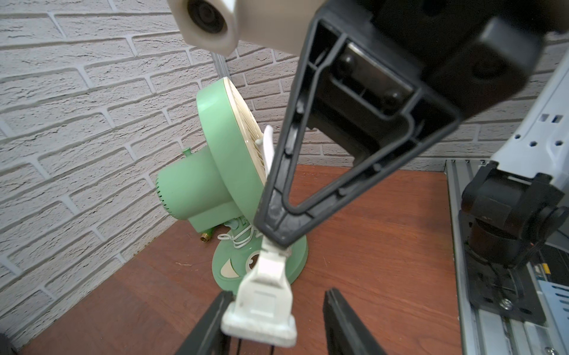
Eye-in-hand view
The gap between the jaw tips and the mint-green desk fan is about 236 mm.
